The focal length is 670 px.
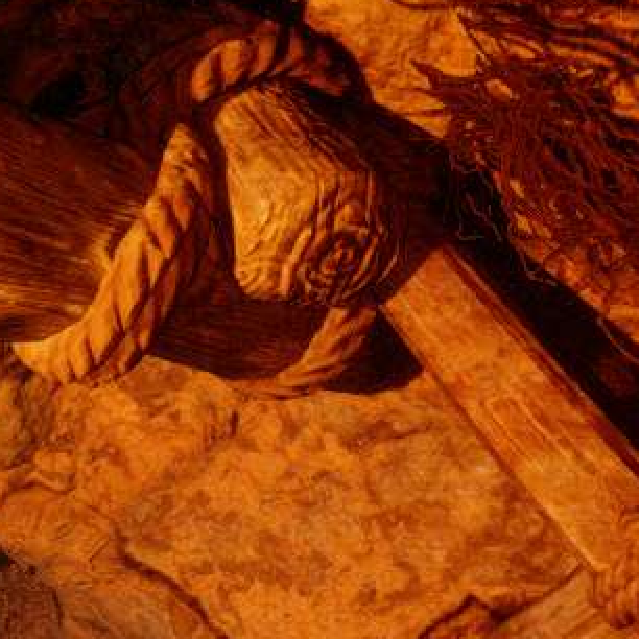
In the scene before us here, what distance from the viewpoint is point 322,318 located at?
137cm

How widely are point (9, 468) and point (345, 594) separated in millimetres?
1131

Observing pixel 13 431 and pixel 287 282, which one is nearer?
pixel 287 282

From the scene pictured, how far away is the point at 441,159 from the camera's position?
1.38m

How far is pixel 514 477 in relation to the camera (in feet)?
3.64

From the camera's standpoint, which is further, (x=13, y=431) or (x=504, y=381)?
(x=13, y=431)

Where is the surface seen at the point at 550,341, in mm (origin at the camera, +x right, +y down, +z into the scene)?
(418, 39, 1192)

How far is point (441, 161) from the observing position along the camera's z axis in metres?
1.39

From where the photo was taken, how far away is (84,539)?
7.01 ft

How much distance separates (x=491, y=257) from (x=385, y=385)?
19.3 inches

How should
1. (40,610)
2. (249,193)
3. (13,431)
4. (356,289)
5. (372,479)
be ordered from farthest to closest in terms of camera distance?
(40,610) > (13,431) > (372,479) > (356,289) > (249,193)

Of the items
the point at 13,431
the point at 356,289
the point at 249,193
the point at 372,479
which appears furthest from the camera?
the point at 13,431

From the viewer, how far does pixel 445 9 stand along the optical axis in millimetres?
1164

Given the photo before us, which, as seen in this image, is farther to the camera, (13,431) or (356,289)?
(13,431)

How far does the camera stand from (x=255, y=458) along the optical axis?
209 centimetres

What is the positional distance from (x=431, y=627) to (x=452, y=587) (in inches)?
4.5

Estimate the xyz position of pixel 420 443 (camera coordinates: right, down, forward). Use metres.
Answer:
(0.27, 0.33, 1.76)

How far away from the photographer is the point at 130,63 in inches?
55.2

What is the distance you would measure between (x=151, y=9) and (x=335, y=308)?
0.72 meters

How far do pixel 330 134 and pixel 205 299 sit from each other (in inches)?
13.8

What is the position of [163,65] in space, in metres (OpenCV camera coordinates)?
(-0.26, -0.43, 1.12)

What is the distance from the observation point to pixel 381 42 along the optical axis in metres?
1.26

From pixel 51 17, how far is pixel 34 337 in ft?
2.39
